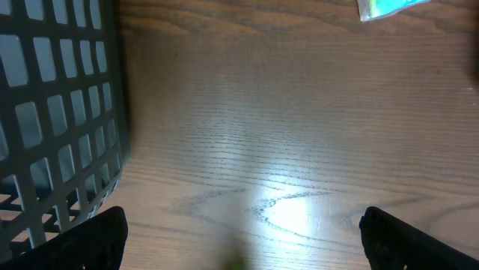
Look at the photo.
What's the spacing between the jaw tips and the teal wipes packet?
About 21.1cm.
